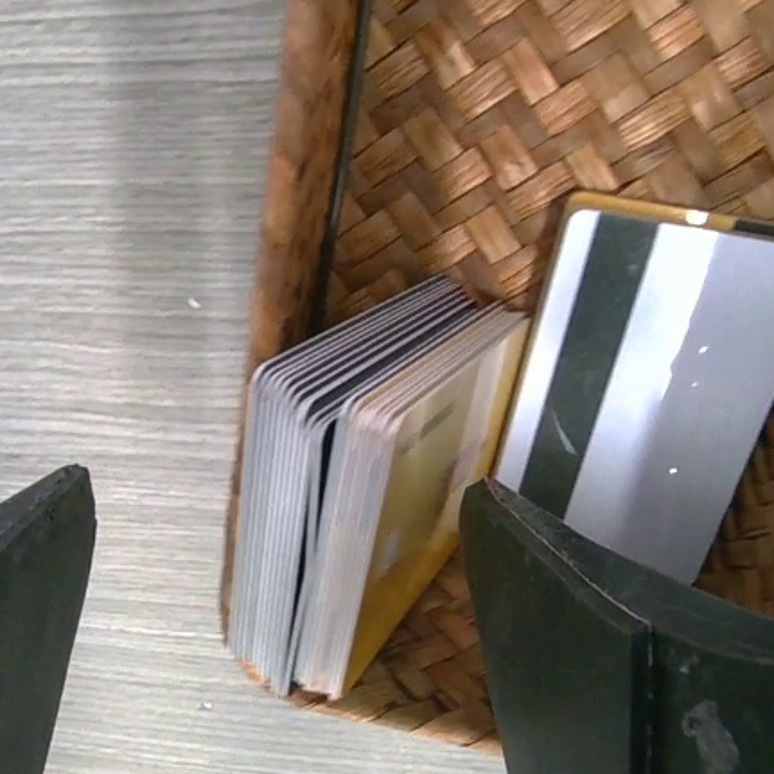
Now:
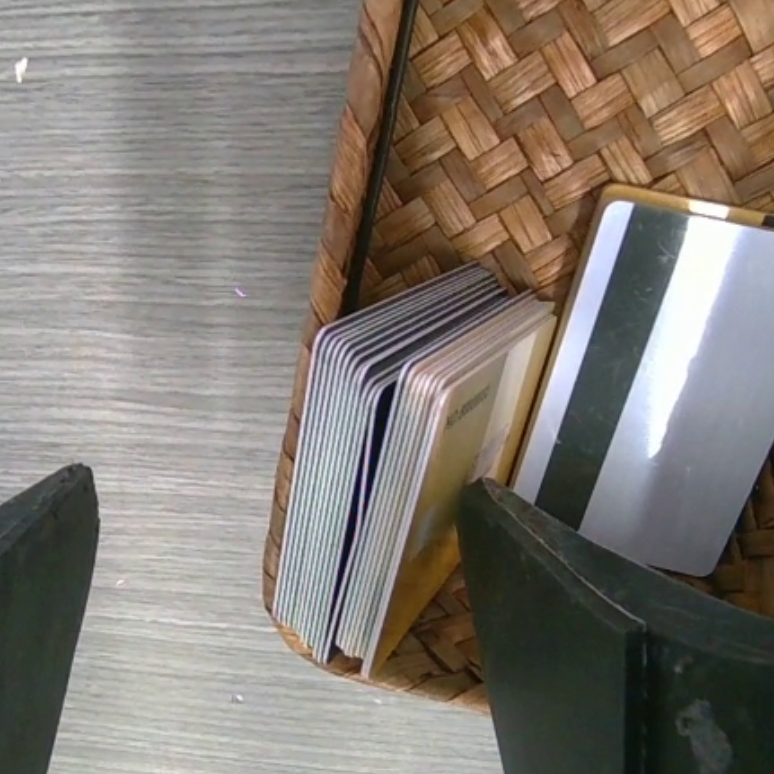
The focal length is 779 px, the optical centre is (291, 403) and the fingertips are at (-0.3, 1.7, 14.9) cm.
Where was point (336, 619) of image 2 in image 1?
[294, 653]
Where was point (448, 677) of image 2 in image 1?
[413, 706]
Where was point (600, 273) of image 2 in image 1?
[568, 284]
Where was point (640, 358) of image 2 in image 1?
[612, 368]
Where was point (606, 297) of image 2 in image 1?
[574, 307]
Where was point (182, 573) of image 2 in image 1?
[146, 583]
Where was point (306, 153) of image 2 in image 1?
[255, 162]
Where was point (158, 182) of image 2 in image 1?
[108, 193]
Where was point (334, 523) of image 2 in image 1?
[287, 554]
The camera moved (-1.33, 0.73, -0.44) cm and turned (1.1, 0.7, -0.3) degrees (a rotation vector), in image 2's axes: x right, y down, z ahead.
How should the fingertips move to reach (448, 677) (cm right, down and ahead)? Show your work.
Match in image 1: (413, 706)
Lens distortion: small
Without the rotation = (413, 706) rotated by (-1.1, -0.7, 0.3) degrees = (403, 723)
Shift in y = 723 - 677 = 46 px
Pixels from centre = 723 - 403 = 320 px
Depth = (focal length * move down - pixels from centre * move ahead) / shift = (779 * 0.73 - 320 * (-0.44)) / 46 = (568.67 - (-140.8)) / 46 = 709.47 / 46 = 15.4 cm
Right of the camera = (x - centre x) * depth / focal length = (448 - 291) * 15.4 / 779 = 3.1 cm
Down from the camera = (y - centre y) * depth / focal length = (677 - 403) * 15.4 / 779 = 5.4 cm
From the fingertips = (right, down, depth) - fingertips = (3.1, 5.4, 15.4) - (-0.3, 1.7, 14.9) = (3.4, 3.7, 0.5) cm
Would the fingertips close on that exact spot? no
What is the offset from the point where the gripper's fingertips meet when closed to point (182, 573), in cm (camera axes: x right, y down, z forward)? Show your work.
Match in image 1: (146, 583)
Lens distortion: small
Without the rotation = (146, 583) rotated by (-1.1, -0.7, 0.3) degrees = (134, 598)
Shift in x = 134 - 182 = -48 px
Pixels from centre = 134 - 291 = -157 px
Depth = (focal length * move right - pixels from centre * move ahead) / shift = (779 * (-1.33) - (-157) * (-0.44)) / (-48) = (-1036.07 - 69.08) / (-48) = -1105.15 / (-48) = 23.0 cm
Right of the camera = (x - centre x) * depth / focal length = (182 - 291) * 23.0 / 779 = -3.2 cm
Down from the camera = (y - centre y) * depth / focal length = (573 - 403) * 23.0 / 779 = 5.0 cm
From the fingertips = (right, down, depth) - fingertips = (-3.2, 5.0, 23.0) - (-0.3, 1.7, 14.9) = (-2.9, 3.3, 8.1) cm
Would the fingertips close on that exact spot? no
